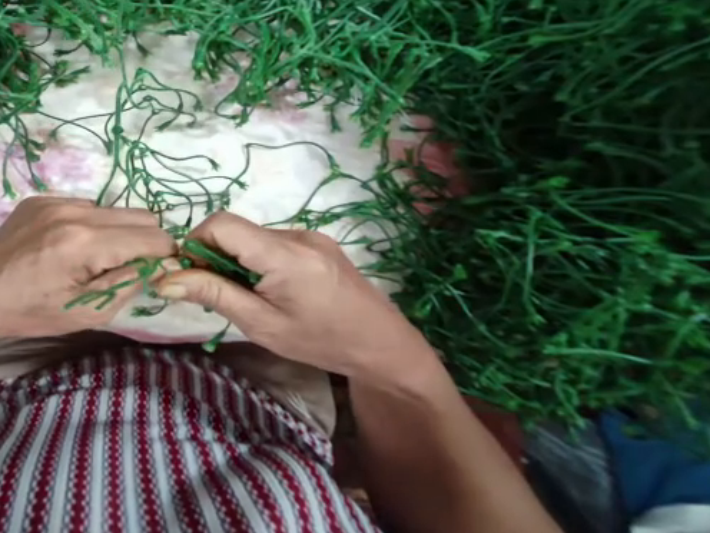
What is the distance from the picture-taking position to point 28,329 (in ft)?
0.53

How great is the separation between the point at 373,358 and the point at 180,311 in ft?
0.32

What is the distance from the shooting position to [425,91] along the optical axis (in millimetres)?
345

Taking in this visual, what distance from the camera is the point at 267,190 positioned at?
290 millimetres

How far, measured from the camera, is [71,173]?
22.5 centimetres

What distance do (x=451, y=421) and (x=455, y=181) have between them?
0.597ft

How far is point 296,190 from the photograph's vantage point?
0.30 m

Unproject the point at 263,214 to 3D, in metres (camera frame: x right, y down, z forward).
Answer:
(-0.047, -0.038, 0.289)

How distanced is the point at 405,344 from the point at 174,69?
23.5cm

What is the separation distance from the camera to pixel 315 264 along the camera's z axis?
8.03 inches

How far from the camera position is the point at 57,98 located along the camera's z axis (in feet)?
0.72

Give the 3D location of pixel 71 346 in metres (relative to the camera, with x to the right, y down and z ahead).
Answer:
(-0.233, 0.107, 0.382)

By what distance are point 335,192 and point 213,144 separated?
0.286 feet

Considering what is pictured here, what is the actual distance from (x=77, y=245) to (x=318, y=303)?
3.95 inches

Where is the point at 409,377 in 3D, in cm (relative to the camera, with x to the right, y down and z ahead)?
(1.7, 5.8, 24.2)

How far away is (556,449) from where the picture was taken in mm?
957

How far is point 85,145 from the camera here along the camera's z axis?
229 mm
